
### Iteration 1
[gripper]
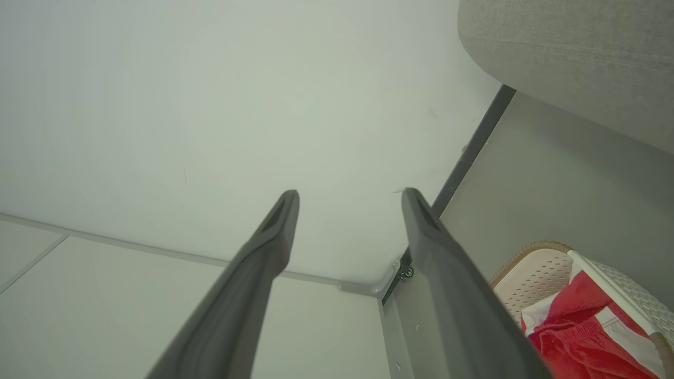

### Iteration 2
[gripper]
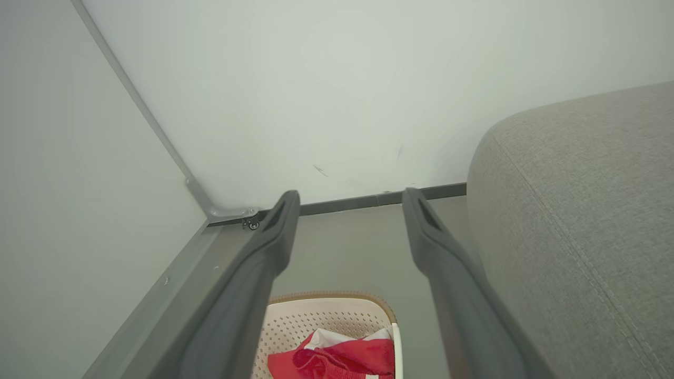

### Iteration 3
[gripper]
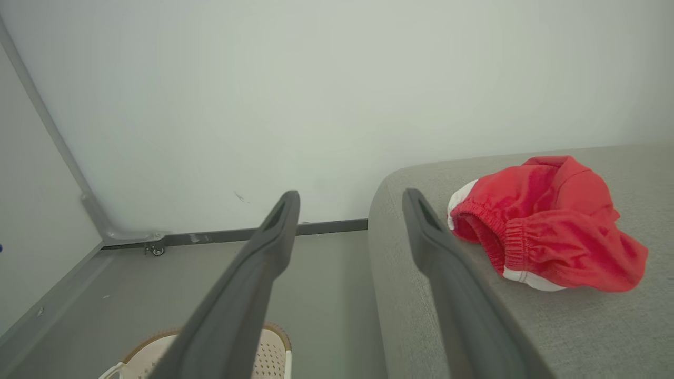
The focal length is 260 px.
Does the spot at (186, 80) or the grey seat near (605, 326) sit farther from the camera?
the spot at (186, 80)
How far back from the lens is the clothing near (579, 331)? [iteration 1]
32.8 cm
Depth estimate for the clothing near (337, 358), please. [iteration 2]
43.2 cm
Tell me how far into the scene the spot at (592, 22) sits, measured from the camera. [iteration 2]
51.0 cm
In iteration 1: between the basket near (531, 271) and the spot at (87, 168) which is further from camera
the spot at (87, 168)
